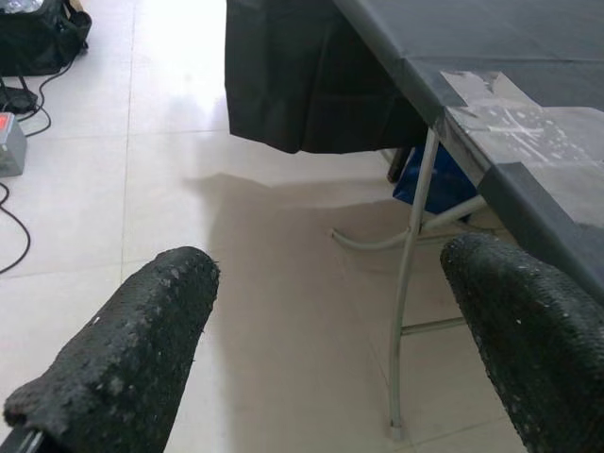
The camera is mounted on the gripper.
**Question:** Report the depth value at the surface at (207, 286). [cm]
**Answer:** Around 9.6 centimeters

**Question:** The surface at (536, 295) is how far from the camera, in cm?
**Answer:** Around 7.0 centimeters

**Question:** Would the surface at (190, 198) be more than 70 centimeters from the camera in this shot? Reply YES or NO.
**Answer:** YES

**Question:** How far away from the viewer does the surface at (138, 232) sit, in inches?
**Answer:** Around 38.6 inches

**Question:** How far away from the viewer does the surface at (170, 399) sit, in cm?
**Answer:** Around 7.3 centimeters

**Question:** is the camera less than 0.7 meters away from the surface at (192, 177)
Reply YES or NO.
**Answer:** NO

